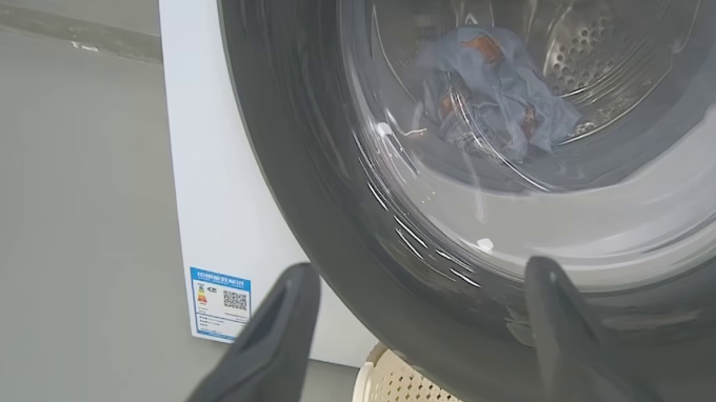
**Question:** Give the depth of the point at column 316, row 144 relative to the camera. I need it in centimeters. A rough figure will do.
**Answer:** Maybe 41 cm.

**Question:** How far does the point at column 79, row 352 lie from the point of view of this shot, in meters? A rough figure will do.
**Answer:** It's about 0.63 m away.

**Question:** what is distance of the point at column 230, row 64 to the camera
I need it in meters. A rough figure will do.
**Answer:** Depth: 0.40 m.

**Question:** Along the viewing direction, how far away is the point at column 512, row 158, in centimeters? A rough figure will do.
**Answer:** The camera is 46 cm from the point at column 512, row 158.

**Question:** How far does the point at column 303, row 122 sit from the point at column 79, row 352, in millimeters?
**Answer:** They're about 418 mm apart.

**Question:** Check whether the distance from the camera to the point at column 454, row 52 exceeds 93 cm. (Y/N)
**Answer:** N.

